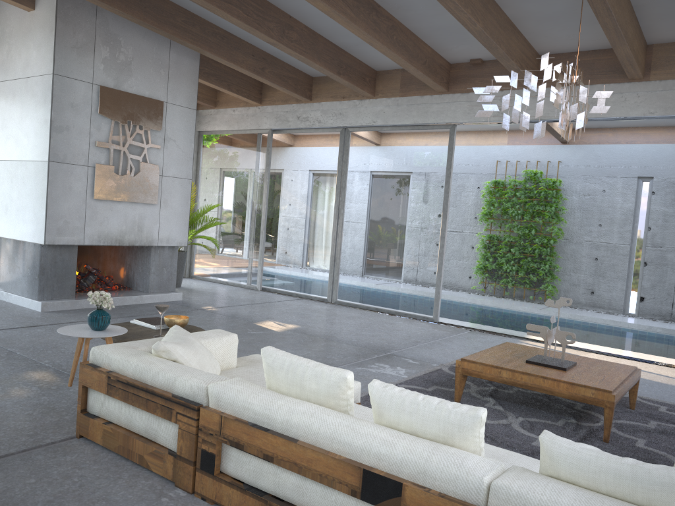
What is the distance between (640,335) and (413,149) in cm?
443

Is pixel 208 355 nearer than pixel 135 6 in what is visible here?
Yes

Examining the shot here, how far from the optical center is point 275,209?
9870mm

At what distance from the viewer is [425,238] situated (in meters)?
8.22

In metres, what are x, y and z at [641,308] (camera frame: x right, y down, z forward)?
(5.38, 0.97, 10.33)

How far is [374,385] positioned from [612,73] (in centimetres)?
582

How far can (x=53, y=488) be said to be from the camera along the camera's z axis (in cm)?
266

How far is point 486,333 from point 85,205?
17.1 ft

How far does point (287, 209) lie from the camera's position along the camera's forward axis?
9.71 m

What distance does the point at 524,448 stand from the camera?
3602mm

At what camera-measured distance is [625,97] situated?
660 cm

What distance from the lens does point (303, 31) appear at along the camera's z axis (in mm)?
7117

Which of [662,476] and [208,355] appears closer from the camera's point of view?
[662,476]

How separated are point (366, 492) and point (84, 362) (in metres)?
1.89

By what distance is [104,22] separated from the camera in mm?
6925

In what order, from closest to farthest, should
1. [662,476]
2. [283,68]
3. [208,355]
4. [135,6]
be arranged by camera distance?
[662,476]
[208,355]
[135,6]
[283,68]

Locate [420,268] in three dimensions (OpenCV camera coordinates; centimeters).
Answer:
(118, 22, 827)

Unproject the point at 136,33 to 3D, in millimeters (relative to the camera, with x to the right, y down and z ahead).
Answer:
(-2508, -2738, 7280)

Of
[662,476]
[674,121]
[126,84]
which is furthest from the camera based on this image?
[674,121]

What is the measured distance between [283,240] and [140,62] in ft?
11.8

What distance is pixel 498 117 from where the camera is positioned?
7.46 m

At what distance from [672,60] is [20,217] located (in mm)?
7587

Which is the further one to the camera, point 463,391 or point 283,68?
point 283,68
